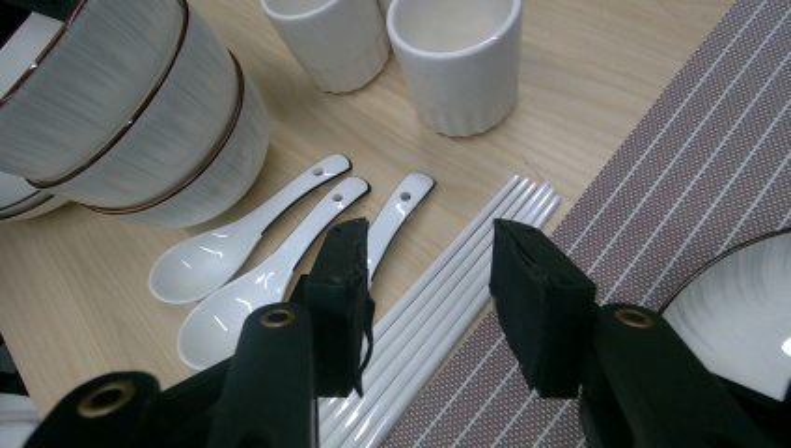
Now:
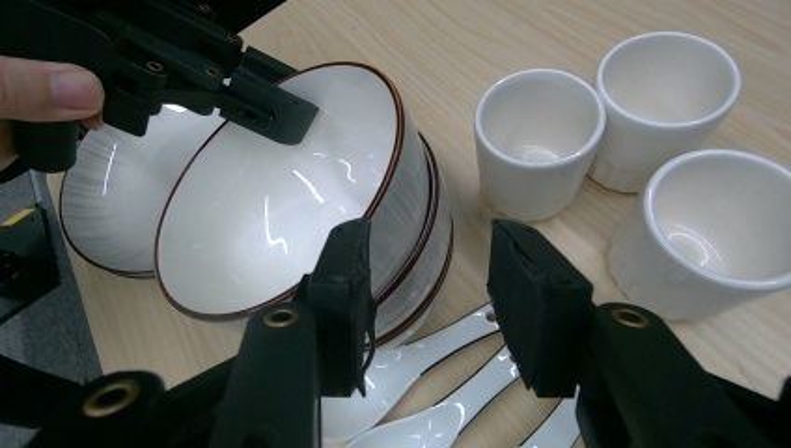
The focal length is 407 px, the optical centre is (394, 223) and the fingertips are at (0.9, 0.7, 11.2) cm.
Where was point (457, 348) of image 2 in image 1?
[290, 204]
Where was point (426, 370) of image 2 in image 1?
[266, 229]
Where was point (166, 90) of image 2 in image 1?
out of view
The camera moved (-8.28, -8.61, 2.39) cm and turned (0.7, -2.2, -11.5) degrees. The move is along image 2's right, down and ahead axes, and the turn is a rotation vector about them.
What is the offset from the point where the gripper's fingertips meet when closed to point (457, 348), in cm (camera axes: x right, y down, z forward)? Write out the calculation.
In image 1: (290, 204)
Lens distortion: small
Corrected for the turn = (290, 204) rotated by (-0.7, 2.2, 11.5) degrees = (312, 190)
Shift in y = 190 - 348 = -158 px
Pixels from centre = 190 - 223 = -33 px
Depth = (focal length * move down - pixels from centre * move ahead) / shift = (407 * (-8.61) - (-33) * 2.39) / (-158) = (-3504.27 - (-78.87)) / (-158) = -3425.4 / (-158) = 21.7 cm
Right of the camera = (x - centre x) * depth / focal length = (457 - 394) * 21.7 / 407 = 3.4 cm
Down from the camera = (y - centre y) * depth / focal length = (348 - 223) * 21.7 / 407 = 6.7 cm
Offset = (right, down, depth) - fingertips = (3.4, 6.7, 21.7) - (0.9, 0.7, 11.2) = (2.5, 6.0, 10.5) cm
Between the fingers? no
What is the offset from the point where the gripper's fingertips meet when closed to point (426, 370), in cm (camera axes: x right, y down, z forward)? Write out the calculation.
In image 1: (266, 229)
Lens distortion: small
Corrected for the turn = (266, 229) rotated by (-0.7, 2.2, 11.5) degrees = (284, 210)
Shift in y = 210 - 370 = -160 px
Pixels from centre = 210 - 223 = -13 px
Depth = (focal length * move down - pixels from centre * move ahead) / shift = (407 * (-8.61) - (-13) * 2.39) / (-160) = (-3504.27 - (-31.07)) / (-160) = -3473.2 / (-160) = 21.7 cm
Right of the camera = (x - centre x) * depth / focal length = (426 - 394) * 21.7 / 407 = 1.7 cm
Down from the camera = (y - centre y) * depth / focal length = (370 - 223) * 21.7 / 407 = 7.8 cm
Offset = (right, down, depth) - fingertips = (1.7, 7.8, 21.7) - (0.9, 0.7, 11.2) = (0.8, 7.1, 10.5) cm
Between the fingers? no
